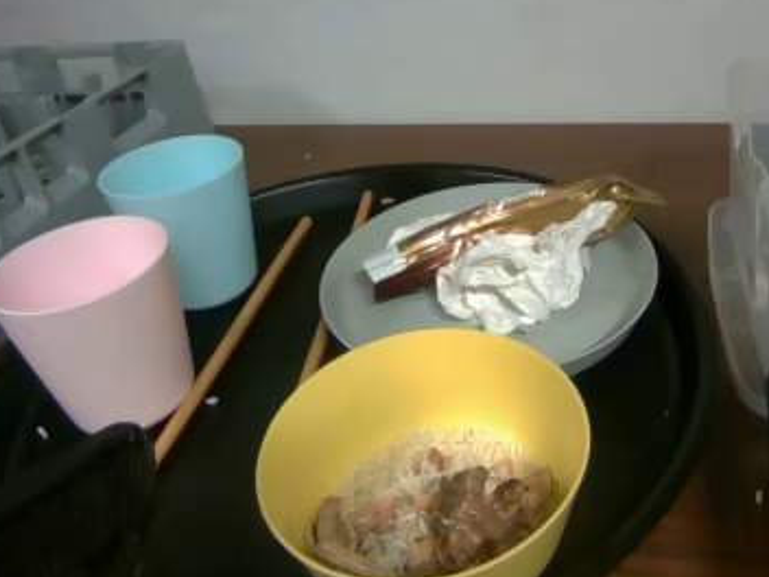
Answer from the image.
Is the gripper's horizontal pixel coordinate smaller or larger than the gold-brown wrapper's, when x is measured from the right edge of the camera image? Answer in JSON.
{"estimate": "smaller"}
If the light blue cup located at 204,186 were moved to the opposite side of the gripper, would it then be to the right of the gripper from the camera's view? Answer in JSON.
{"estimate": "yes"}
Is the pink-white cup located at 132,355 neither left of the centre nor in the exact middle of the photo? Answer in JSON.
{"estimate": "no"}
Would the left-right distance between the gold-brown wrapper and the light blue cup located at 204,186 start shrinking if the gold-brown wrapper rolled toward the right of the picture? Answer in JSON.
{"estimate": "no"}
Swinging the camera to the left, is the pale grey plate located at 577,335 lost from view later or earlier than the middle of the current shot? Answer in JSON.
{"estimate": "earlier"}
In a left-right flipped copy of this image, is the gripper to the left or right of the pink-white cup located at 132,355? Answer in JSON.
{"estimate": "left"}
